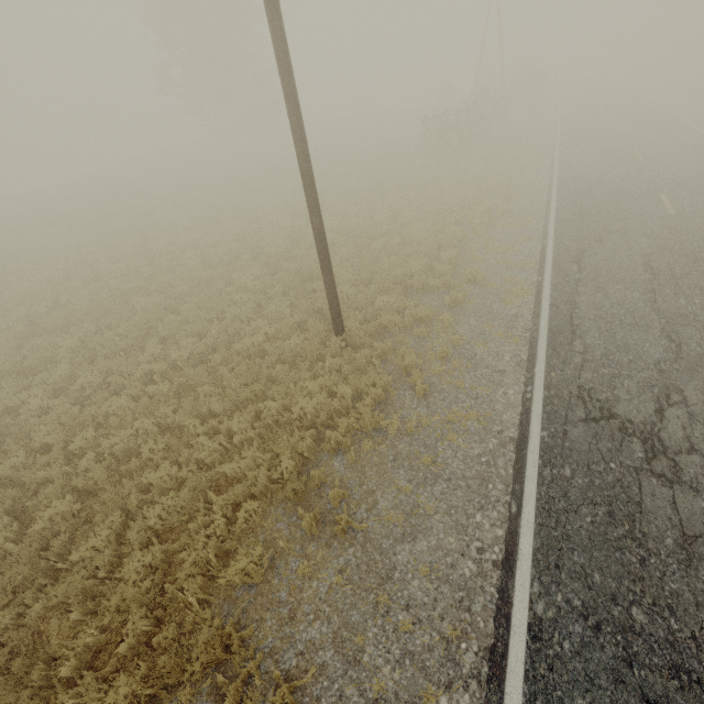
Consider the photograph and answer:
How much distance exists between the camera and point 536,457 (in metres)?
5.87

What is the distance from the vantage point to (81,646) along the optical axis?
4715 mm

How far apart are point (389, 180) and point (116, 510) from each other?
2031cm

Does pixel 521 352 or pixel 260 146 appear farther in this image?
pixel 260 146

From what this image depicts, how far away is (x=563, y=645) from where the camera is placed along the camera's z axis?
157 inches

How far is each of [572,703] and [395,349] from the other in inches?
256

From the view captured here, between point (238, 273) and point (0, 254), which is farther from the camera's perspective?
point (0, 254)

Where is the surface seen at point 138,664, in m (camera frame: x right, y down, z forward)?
(-2.85, 4.17, 4.70)

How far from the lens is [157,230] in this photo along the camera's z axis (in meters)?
18.8

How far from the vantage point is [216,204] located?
867 inches

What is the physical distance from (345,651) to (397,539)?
1.50m

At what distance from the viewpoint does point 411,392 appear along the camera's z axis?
762 centimetres

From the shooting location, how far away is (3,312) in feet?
44.4

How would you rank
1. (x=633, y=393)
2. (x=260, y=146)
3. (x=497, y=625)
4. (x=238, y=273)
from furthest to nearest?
(x=260, y=146)
(x=238, y=273)
(x=633, y=393)
(x=497, y=625)

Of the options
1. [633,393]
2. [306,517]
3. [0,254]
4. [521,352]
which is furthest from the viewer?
[0,254]

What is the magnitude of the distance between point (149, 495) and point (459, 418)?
5.98 metres

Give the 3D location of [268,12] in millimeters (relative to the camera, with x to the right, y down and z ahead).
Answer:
(-1286, -5253, 5449)

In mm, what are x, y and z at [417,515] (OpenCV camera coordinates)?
(1031, 2574, 5547)

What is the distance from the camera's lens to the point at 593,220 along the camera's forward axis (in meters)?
12.6

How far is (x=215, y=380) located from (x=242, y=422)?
225 centimetres

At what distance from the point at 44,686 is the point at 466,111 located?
103ft

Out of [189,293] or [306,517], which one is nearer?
[306,517]
